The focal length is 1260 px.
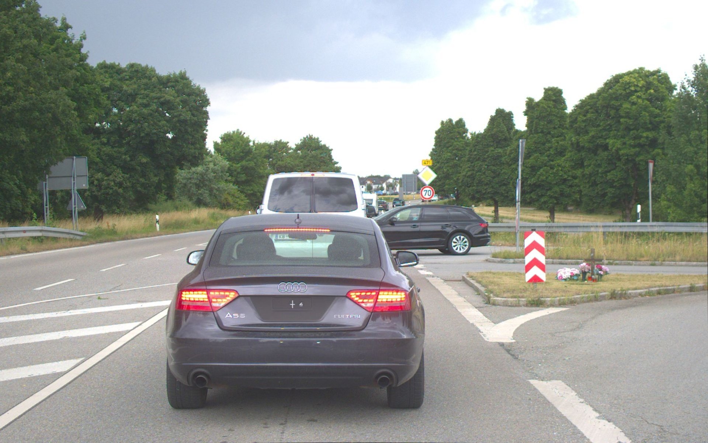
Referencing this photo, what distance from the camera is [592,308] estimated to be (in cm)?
1777

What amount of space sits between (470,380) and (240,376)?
3162mm

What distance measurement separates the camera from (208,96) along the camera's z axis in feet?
260

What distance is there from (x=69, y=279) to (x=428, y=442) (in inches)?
661

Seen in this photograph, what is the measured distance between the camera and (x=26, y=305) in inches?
692

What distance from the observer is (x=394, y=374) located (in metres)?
8.04

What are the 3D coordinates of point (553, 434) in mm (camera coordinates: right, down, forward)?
(1312, 1402, 8203)

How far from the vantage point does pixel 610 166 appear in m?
71.8

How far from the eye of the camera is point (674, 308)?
58.4ft

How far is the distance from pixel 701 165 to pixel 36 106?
3267 cm

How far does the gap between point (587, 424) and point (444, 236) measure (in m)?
26.8

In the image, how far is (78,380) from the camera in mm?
10560

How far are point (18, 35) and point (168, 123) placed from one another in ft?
106

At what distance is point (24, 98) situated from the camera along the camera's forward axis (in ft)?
142

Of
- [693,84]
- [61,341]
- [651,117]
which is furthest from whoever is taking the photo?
[651,117]

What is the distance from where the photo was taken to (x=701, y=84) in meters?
64.6

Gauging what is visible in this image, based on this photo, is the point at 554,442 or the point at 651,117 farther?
the point at 651,117

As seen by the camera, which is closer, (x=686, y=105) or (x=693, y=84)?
(x=693, y=84)

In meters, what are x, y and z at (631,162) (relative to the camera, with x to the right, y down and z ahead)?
(15.60, -3.01, 70.30)

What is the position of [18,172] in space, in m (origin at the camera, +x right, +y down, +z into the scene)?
(-13.85, -1.85, 52.59)

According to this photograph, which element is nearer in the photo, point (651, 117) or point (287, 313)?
point (287, 313)

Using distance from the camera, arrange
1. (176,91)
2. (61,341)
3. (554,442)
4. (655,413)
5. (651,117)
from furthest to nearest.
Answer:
(176,91)
(651,117)
(61,341)
(655,413)
(554,442)

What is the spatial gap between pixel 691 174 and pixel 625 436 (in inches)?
2247
